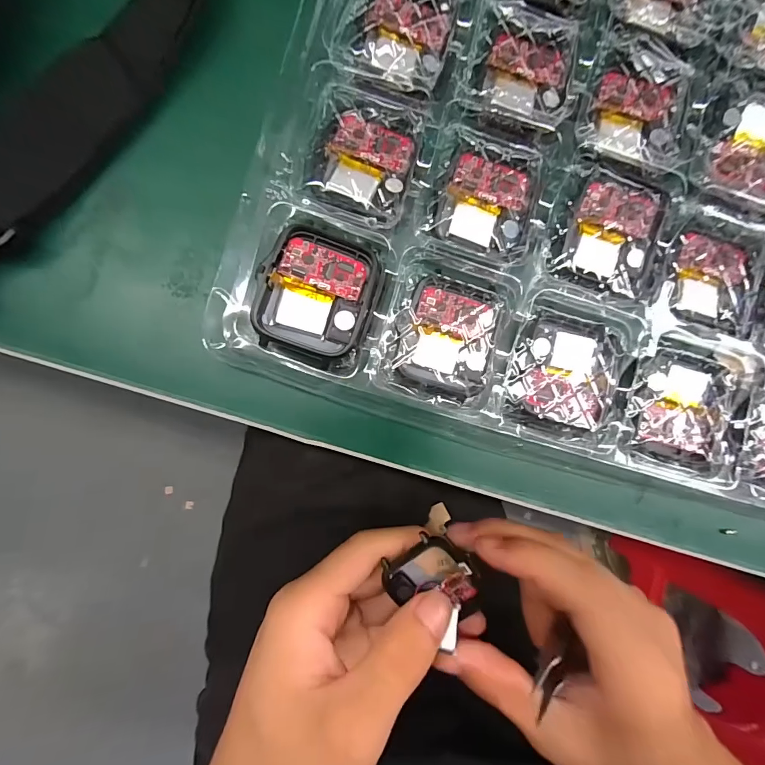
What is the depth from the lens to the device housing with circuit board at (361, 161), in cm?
15.3
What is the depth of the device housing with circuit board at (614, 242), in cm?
15.5
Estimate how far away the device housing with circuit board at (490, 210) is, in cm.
15.6
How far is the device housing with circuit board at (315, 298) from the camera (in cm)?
14.3
